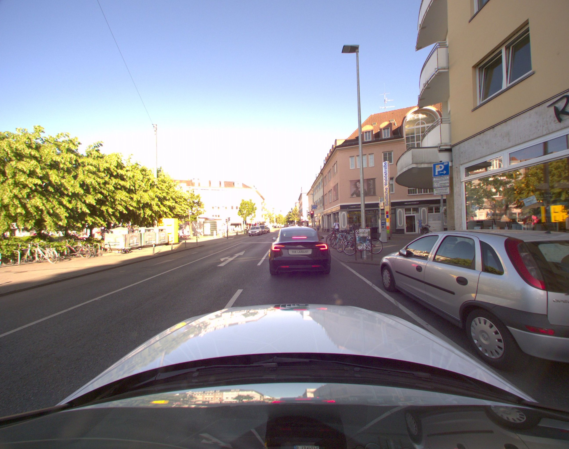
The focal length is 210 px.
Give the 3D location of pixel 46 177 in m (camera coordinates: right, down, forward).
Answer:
(-12.02, -2.23, 10.58)

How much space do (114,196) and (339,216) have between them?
2282 centimetres

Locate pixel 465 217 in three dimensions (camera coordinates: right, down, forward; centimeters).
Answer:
(674, -23, 810)

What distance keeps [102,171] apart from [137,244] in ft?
17.1

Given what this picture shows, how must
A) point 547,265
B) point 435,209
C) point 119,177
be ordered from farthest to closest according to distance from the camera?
point 435,209 > point 119,177 > point 547,265

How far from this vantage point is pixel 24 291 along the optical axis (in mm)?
6015

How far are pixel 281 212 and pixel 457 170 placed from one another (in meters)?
57.4

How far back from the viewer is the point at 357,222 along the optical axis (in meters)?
32.3

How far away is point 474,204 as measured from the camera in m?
8.13

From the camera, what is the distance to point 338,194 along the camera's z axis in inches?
1110

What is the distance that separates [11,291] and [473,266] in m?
10.5

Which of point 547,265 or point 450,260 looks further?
point 450,260

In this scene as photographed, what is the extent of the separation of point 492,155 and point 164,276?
11369 mm

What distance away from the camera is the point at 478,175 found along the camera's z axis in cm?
743

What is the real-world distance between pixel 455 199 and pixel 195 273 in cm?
1013

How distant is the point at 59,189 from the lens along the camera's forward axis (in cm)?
1170

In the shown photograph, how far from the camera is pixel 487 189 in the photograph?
8210 mm

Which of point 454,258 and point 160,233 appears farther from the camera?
point 160,233

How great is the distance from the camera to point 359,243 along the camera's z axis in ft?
28.2

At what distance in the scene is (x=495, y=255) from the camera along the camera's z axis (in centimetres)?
231

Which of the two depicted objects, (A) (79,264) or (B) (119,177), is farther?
(B) (119,177)

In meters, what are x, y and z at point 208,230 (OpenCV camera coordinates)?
(-13.85, 1.32, 36.75)

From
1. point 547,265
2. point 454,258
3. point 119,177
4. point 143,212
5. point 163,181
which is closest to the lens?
point 547,265
